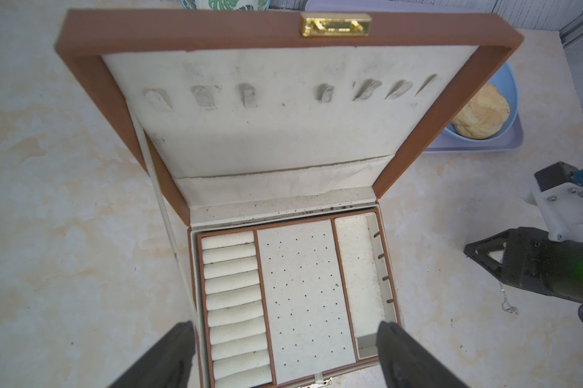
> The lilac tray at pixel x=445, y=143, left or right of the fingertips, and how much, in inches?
Probably 10.8 in to the right.
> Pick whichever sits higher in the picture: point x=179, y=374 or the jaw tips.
The jaw tips are higher in the picture.
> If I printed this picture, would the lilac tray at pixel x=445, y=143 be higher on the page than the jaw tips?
Yes.
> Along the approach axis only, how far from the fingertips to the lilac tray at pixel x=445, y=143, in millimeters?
I'd say 303 mm.
